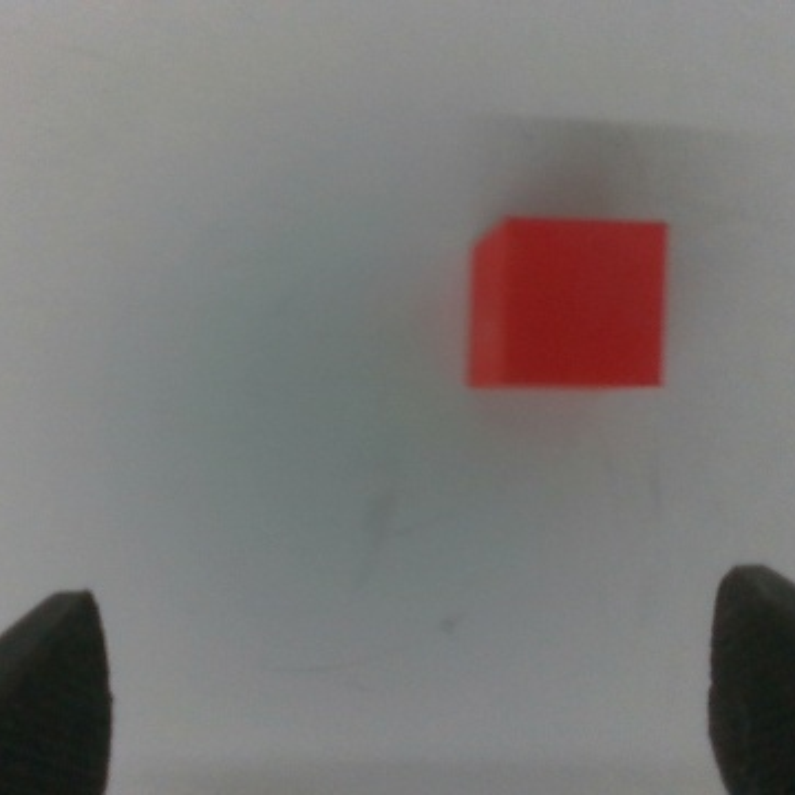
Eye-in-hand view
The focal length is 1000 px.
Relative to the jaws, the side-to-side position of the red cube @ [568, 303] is 46 millimetres right.
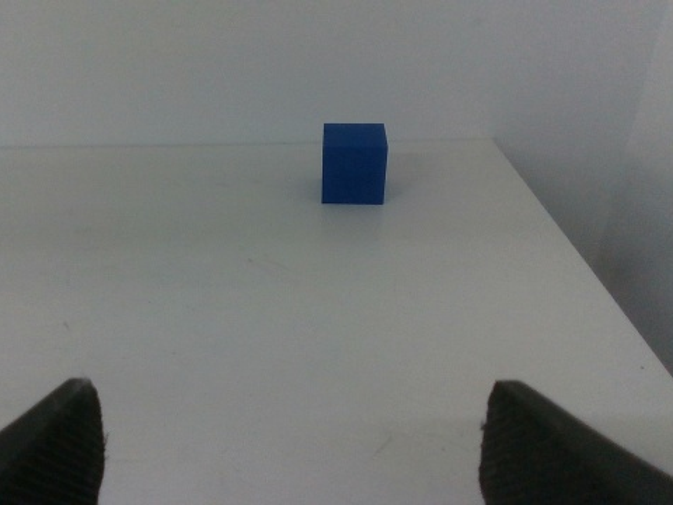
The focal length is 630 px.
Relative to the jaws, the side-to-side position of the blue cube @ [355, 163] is 68 millimetres right.
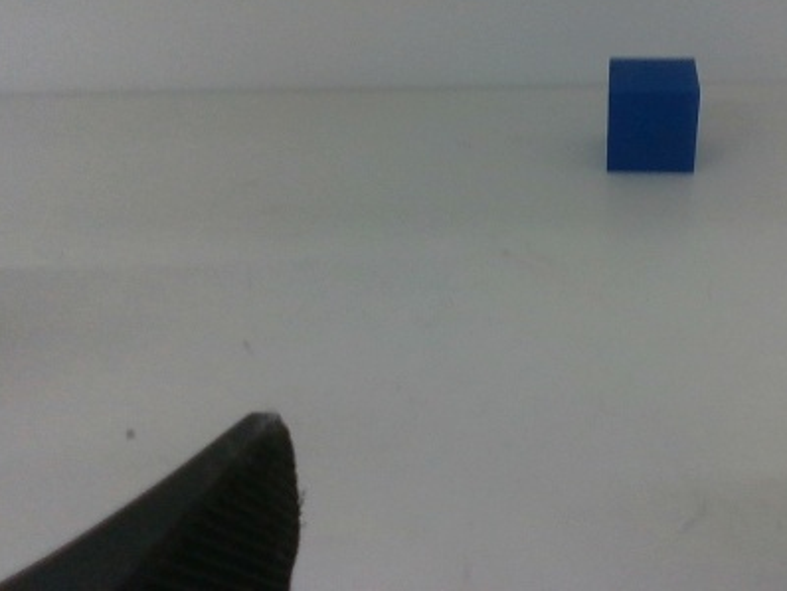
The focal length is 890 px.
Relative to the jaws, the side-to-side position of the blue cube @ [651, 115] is 67 millimetres right.
